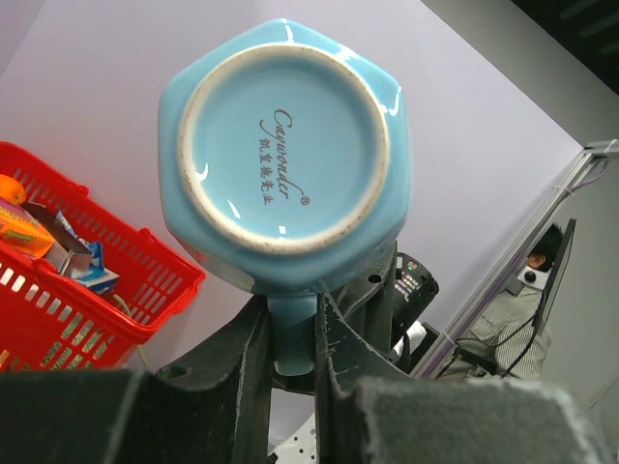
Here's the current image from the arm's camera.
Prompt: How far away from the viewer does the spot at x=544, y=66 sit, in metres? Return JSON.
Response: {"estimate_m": 2.21}

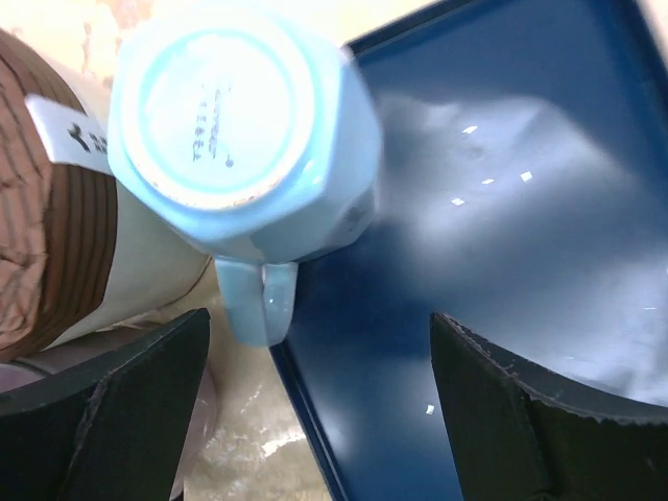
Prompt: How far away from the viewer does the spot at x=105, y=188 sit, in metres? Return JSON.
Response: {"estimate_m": 0.12}

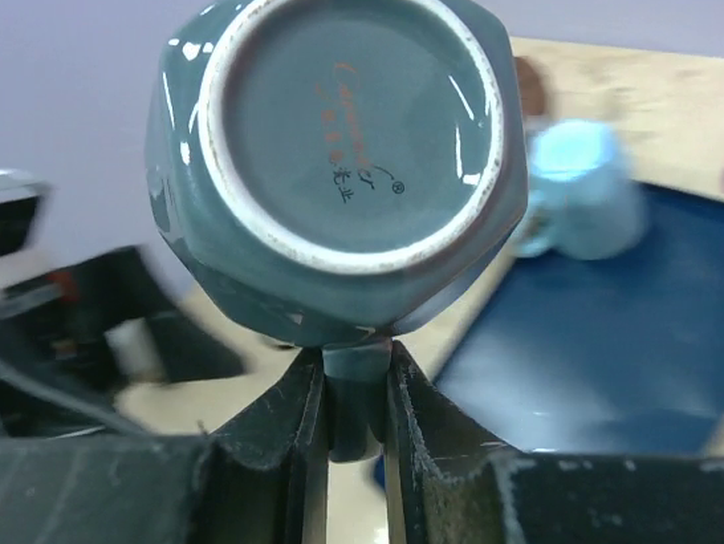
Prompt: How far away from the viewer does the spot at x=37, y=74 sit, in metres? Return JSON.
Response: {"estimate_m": 0.58}

